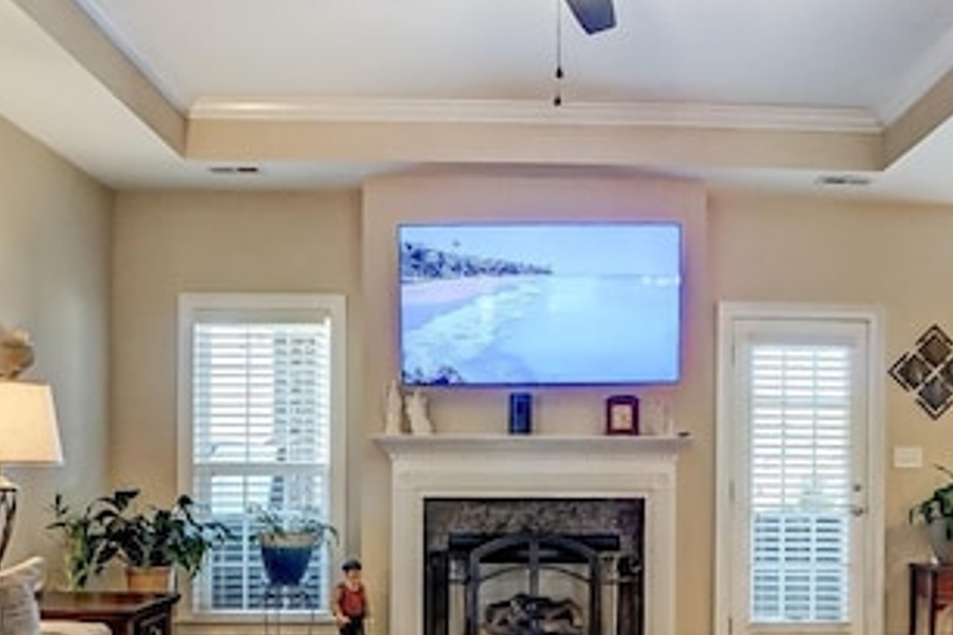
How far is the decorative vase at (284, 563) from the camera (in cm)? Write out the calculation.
Opposite edges: (258, 545), (318, 545)
Real span ≈ 30.8 cm
Apparent span = 318 - 258 = 60 px
Focal length ≈ 990 px
Depth = focal length · real span / apparent span = 990 · 30.8 / 60 = 508.2 cm
